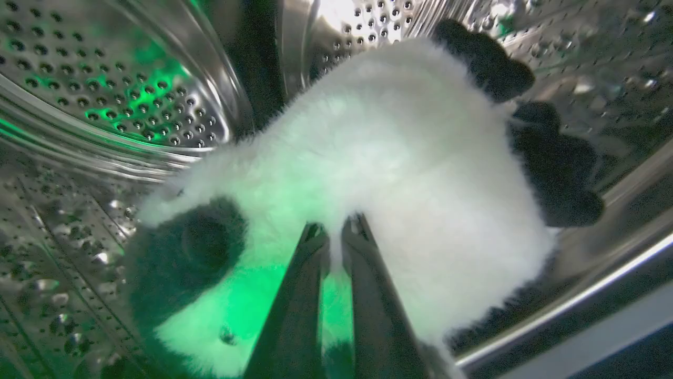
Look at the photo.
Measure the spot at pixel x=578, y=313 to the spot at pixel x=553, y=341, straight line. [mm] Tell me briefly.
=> About 14 mm.
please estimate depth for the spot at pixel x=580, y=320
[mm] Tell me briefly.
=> Somewhere near 89 mm.
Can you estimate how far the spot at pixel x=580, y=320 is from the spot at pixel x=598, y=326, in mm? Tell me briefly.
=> 5 mm or so.
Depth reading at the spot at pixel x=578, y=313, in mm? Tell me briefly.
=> Approximately 90 mm.
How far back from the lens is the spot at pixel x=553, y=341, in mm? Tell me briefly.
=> I'd estimate 90 mm.
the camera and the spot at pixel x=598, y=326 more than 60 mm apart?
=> yes
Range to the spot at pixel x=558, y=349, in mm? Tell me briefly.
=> Depth: 88 mm.
